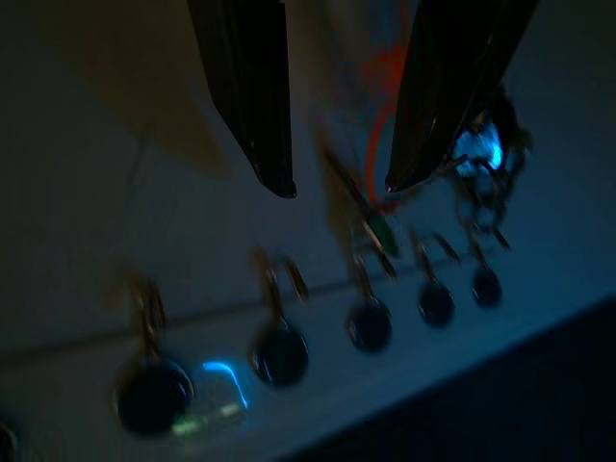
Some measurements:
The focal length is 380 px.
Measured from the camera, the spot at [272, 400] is 0.13 m away.
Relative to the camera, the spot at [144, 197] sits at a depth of 0.11 m.
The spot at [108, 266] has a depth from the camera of 0.11 m.
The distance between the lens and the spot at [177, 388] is 0.11 m.
